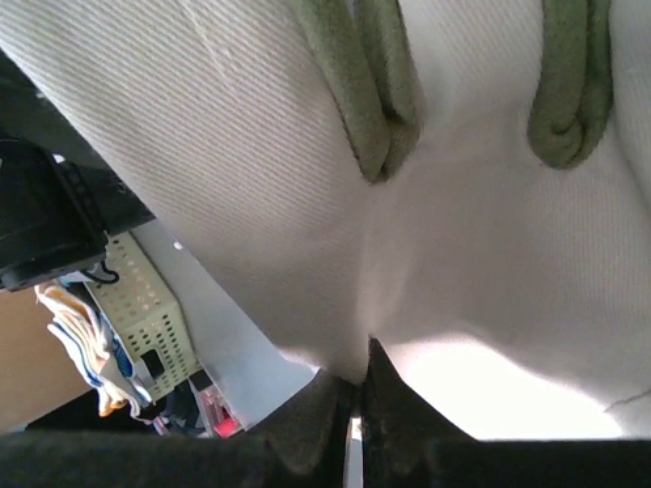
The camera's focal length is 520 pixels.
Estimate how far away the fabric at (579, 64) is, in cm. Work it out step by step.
Real size: about 1.0 cm
Opposite edges: (541, 61), (610, 67)
Apparent size = sqrt((610 - 541)^2 + (67 - 61)^2) = 69 px
Distance = focal length * real size / apparent size = 520 * 1.0 / 69 = 7.5 cm
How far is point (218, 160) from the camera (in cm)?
7.1
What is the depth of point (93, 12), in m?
0.058
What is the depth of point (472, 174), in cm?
10.0
